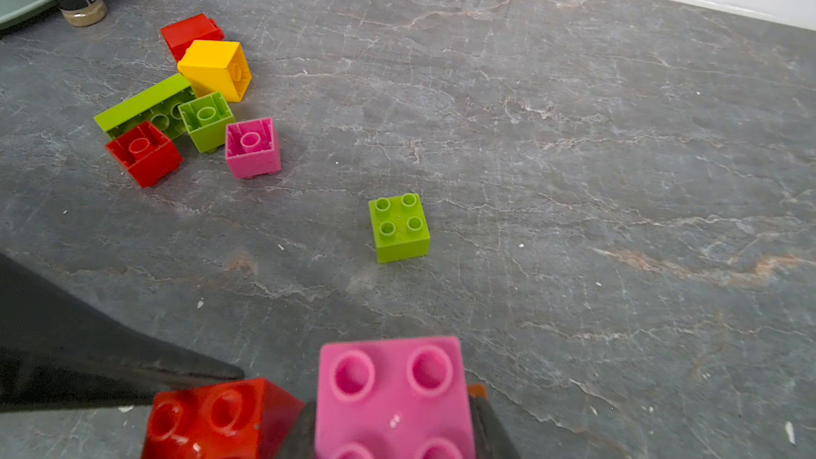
Do you know how wide the lime square brick near (398, 219) is? Answer: ~31 millimetres
closest to cam between the yellow square brick near (211, 65) and the pink brick near (395, 431)? Answer: the pink brick
